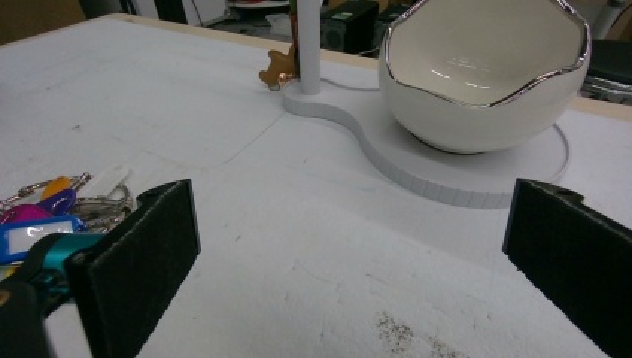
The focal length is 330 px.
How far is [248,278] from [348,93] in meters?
0.208

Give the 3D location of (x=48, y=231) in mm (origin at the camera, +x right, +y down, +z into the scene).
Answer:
(-157, 31, 189)

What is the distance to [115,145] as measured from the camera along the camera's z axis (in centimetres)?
28.5

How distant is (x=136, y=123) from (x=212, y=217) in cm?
15.9

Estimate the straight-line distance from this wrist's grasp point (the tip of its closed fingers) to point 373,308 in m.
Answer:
0.089

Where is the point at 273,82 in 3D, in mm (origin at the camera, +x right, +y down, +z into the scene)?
(-46, -104, 353)

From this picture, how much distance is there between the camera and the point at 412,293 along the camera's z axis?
0.178 m

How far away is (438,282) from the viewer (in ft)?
0.599

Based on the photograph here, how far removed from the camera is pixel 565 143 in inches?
10.13

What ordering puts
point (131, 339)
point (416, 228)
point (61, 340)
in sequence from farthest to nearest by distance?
point (416, 228) > point (61, 340) > point (131, 339)

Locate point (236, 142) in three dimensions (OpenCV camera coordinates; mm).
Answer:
(-70, -32, 286)

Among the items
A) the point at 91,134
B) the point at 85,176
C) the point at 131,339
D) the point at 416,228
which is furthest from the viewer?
the point at 91,134

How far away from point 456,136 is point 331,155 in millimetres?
98

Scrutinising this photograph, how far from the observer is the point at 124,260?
60 millimetres

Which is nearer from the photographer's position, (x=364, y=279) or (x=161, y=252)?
(x=161, y=252)

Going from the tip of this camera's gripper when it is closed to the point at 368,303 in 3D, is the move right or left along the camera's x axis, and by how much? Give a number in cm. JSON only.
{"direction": "right", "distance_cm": 2.0}

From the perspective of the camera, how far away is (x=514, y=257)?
0.296ft

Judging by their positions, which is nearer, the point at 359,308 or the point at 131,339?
the point at 131,339

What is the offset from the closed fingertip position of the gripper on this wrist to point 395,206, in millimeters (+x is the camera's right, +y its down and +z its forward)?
(47, 13, 114)

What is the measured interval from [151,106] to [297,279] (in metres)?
0.257

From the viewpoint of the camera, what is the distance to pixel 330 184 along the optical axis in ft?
0.800

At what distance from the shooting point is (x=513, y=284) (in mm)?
182

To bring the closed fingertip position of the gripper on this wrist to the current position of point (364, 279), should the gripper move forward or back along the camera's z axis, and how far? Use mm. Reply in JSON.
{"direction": "forward", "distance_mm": 72}

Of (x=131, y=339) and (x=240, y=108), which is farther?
(x=240, y=108)

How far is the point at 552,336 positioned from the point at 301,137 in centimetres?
21.6

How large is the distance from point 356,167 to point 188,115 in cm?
17.9

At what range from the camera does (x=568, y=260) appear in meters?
0.074
